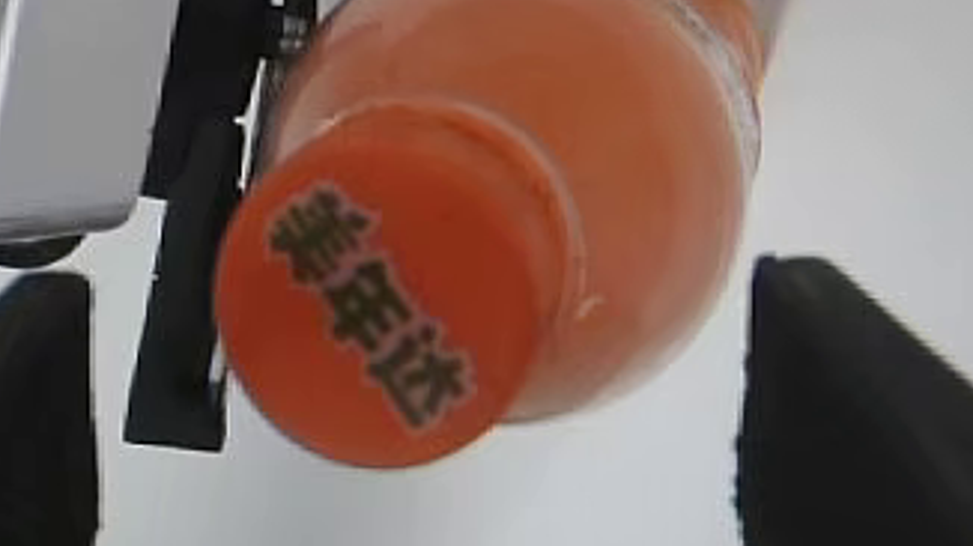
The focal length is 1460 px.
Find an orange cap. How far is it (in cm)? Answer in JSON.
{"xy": [392, 261], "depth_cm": 12.3}
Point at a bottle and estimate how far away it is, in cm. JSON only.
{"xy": [485, 231], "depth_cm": 12.3}
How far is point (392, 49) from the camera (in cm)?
15.9
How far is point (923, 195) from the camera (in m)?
0.340
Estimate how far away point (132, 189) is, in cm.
19.4
